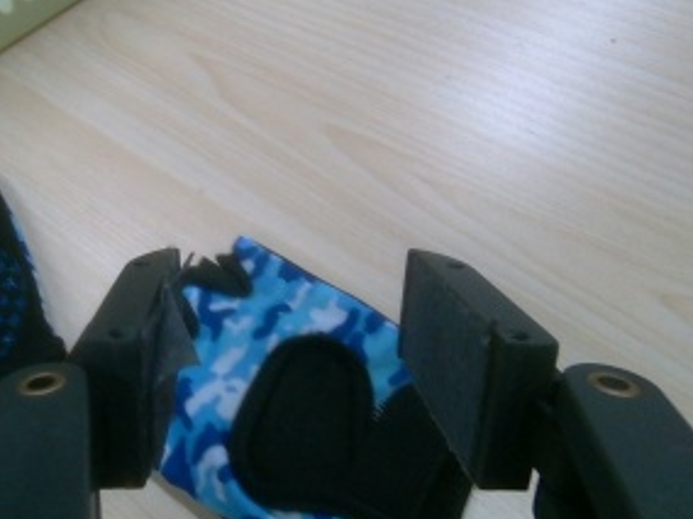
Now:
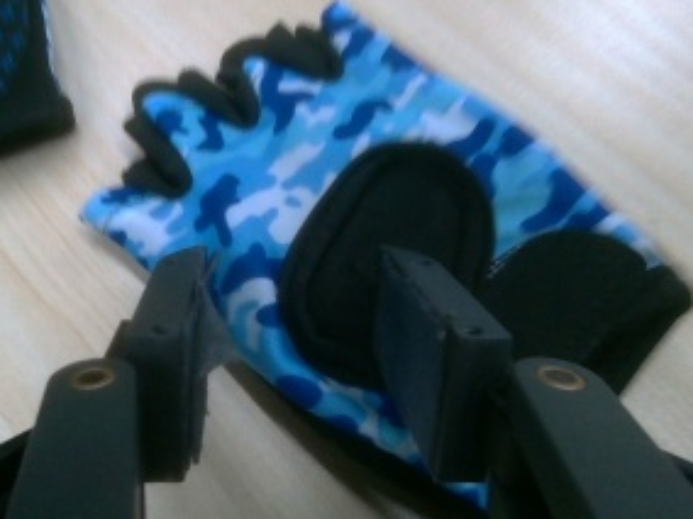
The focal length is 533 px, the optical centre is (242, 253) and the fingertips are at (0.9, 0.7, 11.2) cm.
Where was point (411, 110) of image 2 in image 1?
[302, 310]
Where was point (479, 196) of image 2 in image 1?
[357, 363]
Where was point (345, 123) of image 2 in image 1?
[259, 326]
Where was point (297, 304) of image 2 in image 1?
[242, 460]
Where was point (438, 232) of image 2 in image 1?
[335, 392]
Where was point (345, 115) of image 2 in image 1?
[258, 321]
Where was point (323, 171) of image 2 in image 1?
[249, 364]
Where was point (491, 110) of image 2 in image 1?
[355, 303]
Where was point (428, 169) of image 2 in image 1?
[320, 350]
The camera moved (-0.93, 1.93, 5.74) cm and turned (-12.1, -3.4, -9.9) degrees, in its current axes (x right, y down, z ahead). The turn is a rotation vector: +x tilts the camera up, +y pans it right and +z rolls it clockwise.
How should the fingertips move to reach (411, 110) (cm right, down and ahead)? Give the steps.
Match in image 1: (302, 310)
Lens distortion: small
Without the rotation = (302, 310) rotated by (12.1, 3.4, 9.9) degrees = (333, 210)
Shift in y = 210 − 110 = 100 px
Pixels from centre = 210 − 253 = -43 px
Depth = (focal length × move down − pixels from centre × move ahead) ÷ shift = (533 × 1.93 − (-43) × 5.74) ÷ 100 = (1028.69 − (-246.82)) ÷ 100 = 1275.51 ÷ 100 = 12.8 cm
Right of the camera = (x − centre x) × depth ÷ focal length = (411 − 242) × 12.8 ÷ 533 = 4.1 cm
Down from the camera = (y − centre y) × depth ÷ focal length = (110 − 253) × 12.8 ÷ 533 = -3.4 cm
From the fingertips = (right, down, depth) − fingertips = (4.1, -3.4, 12.8) − (0.9, 0.7, 11.2) = (3.2, -4.1, 1.6) cm
Between the fingers? no
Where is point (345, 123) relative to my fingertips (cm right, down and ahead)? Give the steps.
Match in image 1: (259, 326)
Lens distortion: small
Without the rotation = (259, 326) rotated by (12.1, 3.4, 9.9) degrees = (287, 218)
Shift in y = 218 − 123 = 95 px
Pixels from centre = 218 − 253 = -35 px
Depth = (focal length × move down − pixels from centre × move ahead) ÷ shift = (533 × 1.93 − (-35) × 5.74) ÷ 95 = (1028.69 − (-200.9)) ÷ 95 = 1229.59 ÷ 95 = 12.9 cm
Right of the camera = (x − centre x) × depth ÷ focal length = (345 − 242) × 12.9 ÷ 533 = 2.5 cm
Down from the camera = (y − centre y) × depth ÷ focal length = (123 − 253) × 12.9 ÷ 533 = -3.1 cm
From the fingertips = (right, down, depth) − fingertips = (2.5, -3.1, 12.9) − (0.9, 0.7, 11.2) = (1.6, -3.8, 1.7) cm
Between the fingers? no
